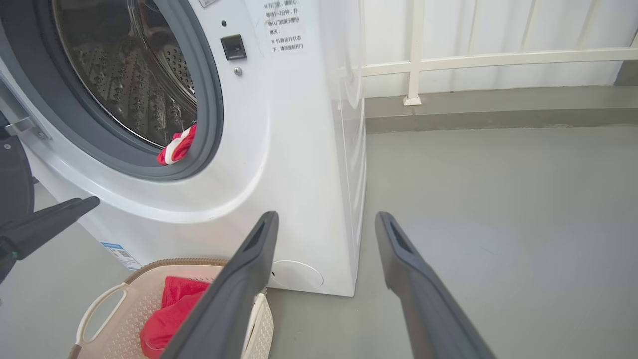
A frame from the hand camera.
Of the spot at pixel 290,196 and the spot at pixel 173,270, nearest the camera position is the spot at pixel 290,196.
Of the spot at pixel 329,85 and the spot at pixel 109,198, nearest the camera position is the spot at pixel 329,85.
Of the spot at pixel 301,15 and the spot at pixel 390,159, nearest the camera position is the spot at pixel 301,15.
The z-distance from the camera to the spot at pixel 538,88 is 850 millimeters.
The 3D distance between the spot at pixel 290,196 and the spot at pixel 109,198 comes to 339 millimeters.
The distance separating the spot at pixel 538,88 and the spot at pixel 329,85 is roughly 1039 millimeters.
